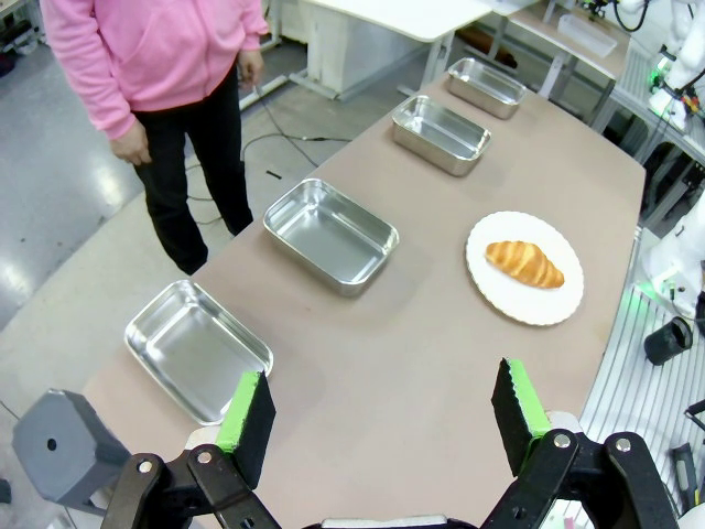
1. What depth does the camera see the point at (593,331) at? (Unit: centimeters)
Roughly 59.6 centimeters.
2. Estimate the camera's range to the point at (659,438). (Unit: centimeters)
63.9 centimeters or so.
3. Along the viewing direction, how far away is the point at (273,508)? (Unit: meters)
The point at (273,508) sits about 0.424 meters away.
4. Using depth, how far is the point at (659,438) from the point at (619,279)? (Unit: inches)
Around 15.2 inches.
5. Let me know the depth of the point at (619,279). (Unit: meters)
0.661 meters or so.
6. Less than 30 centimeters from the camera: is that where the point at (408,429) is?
No.
